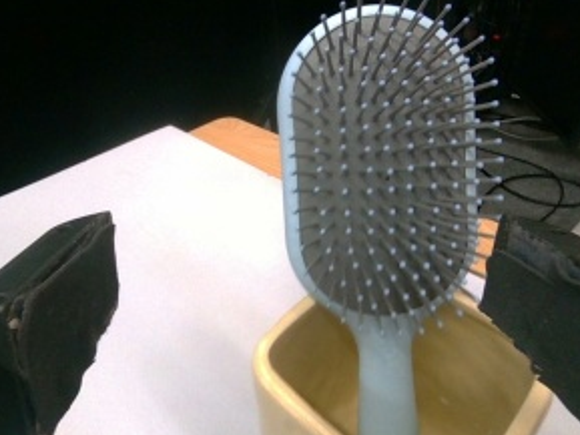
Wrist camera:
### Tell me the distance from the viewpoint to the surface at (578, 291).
2.7 inches.

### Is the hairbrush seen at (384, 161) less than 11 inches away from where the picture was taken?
Yes.

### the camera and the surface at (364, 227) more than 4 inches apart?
Yes.

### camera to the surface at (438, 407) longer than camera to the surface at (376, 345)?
Yes.

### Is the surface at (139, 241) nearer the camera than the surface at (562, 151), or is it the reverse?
The surface at (139, 241).

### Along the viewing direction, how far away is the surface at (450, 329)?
7.3 inches.

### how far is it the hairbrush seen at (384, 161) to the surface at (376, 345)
2.7 inches.

